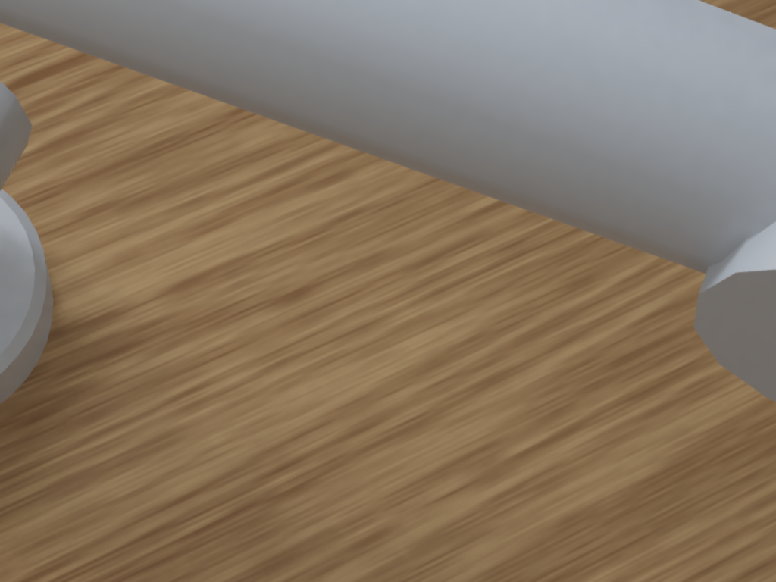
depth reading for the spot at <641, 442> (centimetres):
62.4
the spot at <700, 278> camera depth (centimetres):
65.4
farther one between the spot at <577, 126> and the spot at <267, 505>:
spot at <267, 505>
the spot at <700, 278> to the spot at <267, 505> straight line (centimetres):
20.3
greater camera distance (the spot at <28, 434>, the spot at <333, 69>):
spot at <28, 434>
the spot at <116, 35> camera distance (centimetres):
33.7
